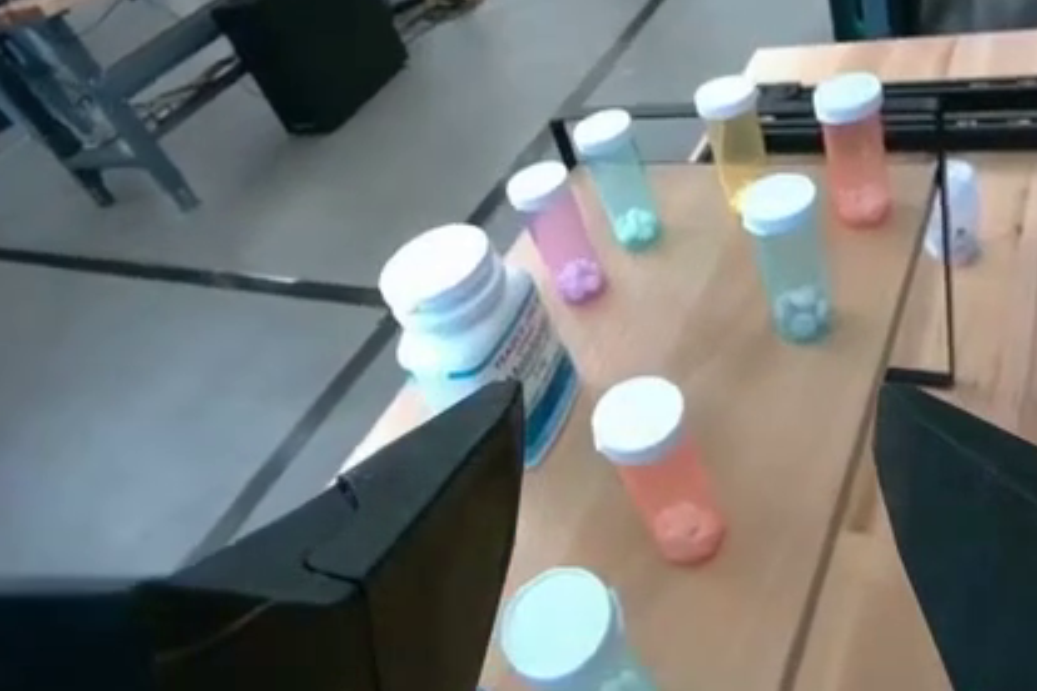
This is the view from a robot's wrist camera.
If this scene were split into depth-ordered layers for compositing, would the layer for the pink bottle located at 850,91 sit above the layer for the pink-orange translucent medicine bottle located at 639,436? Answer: No
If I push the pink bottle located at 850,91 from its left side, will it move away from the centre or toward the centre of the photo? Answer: Away from the centre
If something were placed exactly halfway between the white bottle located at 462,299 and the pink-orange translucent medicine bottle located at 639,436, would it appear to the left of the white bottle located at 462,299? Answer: No
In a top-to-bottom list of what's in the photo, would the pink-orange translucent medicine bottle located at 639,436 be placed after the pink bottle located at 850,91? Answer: Yes
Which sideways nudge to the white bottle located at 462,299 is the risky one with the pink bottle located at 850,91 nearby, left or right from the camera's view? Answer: Right
